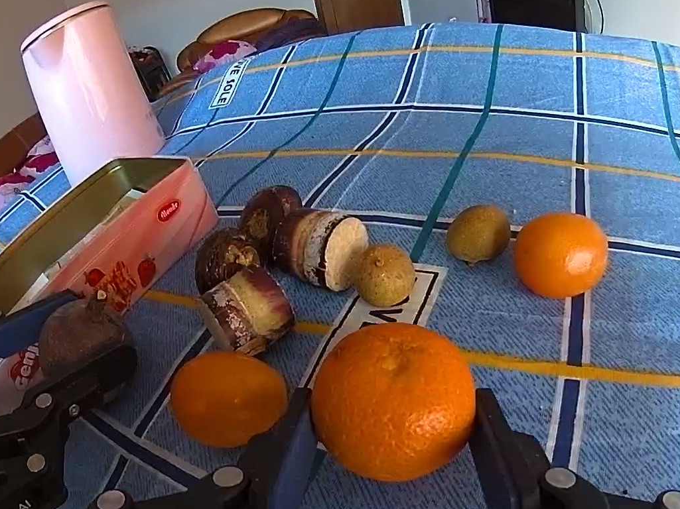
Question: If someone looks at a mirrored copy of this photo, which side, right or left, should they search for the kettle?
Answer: Right.

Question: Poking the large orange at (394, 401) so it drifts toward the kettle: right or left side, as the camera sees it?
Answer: Right.

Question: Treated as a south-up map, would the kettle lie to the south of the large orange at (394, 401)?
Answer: Yes.

